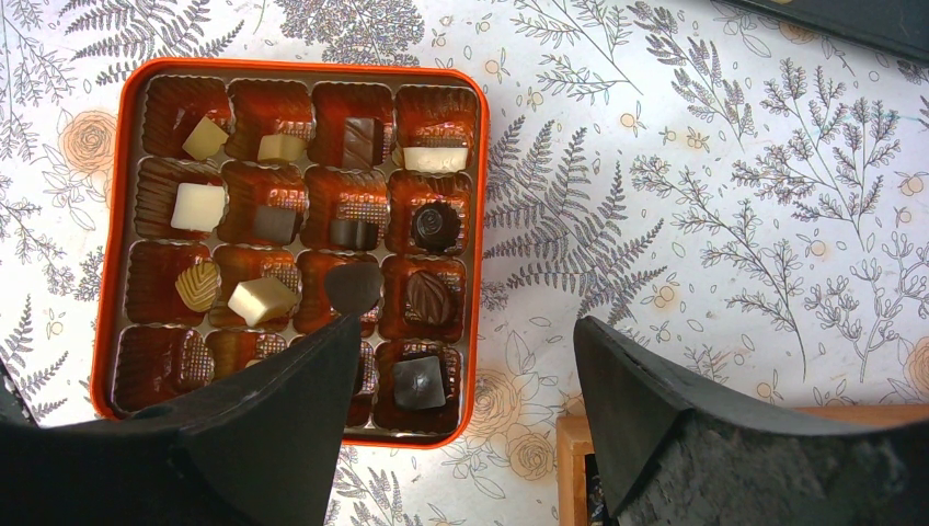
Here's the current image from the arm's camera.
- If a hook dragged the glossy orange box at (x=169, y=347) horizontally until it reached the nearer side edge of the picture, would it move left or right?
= left
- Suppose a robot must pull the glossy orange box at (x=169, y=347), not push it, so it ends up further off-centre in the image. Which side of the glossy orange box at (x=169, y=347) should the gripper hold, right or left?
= left
